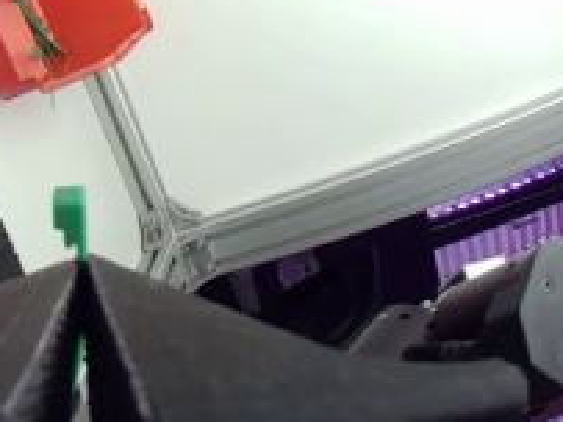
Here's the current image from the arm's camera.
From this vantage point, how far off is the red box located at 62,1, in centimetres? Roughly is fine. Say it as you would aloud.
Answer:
sixty-five centimetres
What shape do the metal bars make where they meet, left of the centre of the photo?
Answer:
They meet in a Y shape.
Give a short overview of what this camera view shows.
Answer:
A dark gripper fills the bottom of the view, in front of a pale surface edged with metal framing. Part of a bin is visible in the top left corner, and some dark machinery sits at the lower right. Purple light glows beyond the frame on the right.
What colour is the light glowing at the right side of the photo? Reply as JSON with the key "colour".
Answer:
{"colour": "purple"}
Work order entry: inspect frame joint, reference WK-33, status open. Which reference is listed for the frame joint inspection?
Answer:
WK-33
